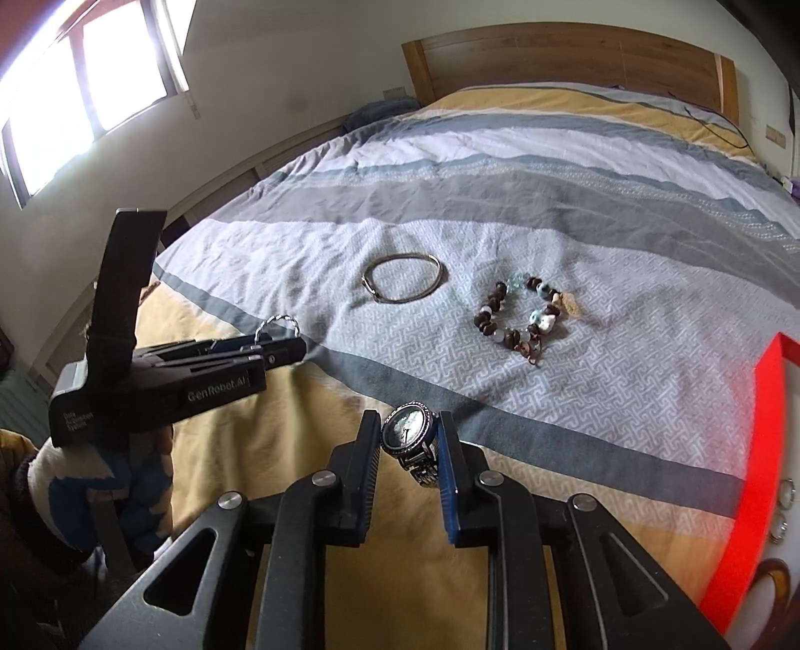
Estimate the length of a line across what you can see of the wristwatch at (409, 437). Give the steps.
True size ≈ 2.7 cm
Opposite edges: (409, 402), (409, 472)
Apparent size = 472 - 402 = 70 px
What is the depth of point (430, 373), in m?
0.18
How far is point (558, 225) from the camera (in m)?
0.25
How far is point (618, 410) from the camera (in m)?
0.13
